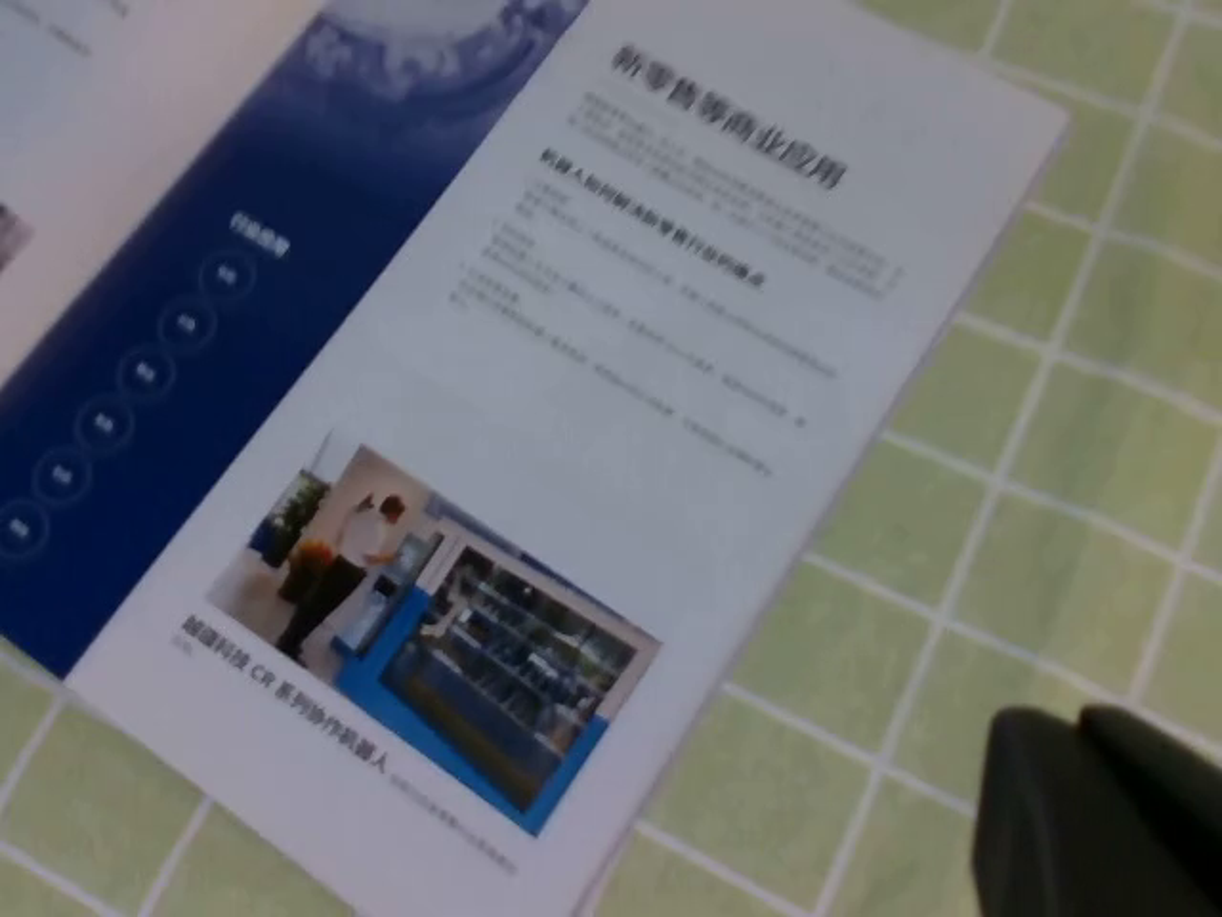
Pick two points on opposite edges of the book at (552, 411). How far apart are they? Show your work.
Physical span ≈ 21.1 cm
Edges: (179, 173), (790, 563)
Apparent span = √((790 − 179)² + (563 − 173)²) = 725 px
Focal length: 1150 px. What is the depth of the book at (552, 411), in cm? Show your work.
Distance from the camera = focal length × physical span ÷ apparent span = 1150 × 21.1 ÷ 725 = 33.5 cm
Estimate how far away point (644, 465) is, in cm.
31.3
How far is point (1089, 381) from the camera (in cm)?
31.7
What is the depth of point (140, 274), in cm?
33.5
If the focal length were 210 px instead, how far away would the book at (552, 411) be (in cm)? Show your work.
Distance from the camera = focal length × physical span ÷ apparent span = 210 × 21.1 ÷ 725 = 6.1 cm
